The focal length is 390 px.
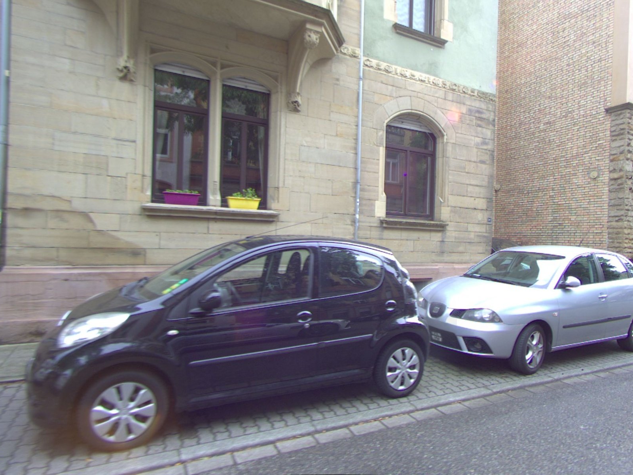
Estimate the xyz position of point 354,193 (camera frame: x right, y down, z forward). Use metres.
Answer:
(0.69, -0.77, 7.01)

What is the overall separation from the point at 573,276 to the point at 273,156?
15.6ft

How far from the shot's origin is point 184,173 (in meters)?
10.5

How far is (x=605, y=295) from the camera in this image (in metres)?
5.06

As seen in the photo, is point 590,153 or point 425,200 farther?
point 590,153

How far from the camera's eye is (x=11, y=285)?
4.86 m

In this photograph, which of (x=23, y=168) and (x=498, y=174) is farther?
(x=498, y=174)

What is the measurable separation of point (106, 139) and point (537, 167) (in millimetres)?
13377

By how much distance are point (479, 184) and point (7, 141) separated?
823 cm

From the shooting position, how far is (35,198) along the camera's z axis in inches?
196

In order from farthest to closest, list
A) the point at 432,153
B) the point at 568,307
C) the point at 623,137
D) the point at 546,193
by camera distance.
the point at 546,193, the point at 623,137, the point at 432,153, the point at 568,307

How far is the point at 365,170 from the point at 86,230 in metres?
4.52

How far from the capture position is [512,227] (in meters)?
14.3

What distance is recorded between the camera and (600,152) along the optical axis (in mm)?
11519

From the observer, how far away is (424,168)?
848cm

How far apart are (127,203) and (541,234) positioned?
13.0 m

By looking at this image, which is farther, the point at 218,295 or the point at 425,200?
the point at 425,200

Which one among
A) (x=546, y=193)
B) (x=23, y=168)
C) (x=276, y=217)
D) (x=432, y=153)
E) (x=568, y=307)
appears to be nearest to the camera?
(x=568, y=307)

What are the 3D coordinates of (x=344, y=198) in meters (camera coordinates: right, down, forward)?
(0.50, -0.65, 6.85)

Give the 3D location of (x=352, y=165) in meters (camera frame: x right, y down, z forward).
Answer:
(0.64, -1.23, 6.91)

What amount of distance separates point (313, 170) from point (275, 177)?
0.68 m

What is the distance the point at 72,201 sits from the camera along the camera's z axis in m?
5.14

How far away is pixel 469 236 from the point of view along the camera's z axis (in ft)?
27.7
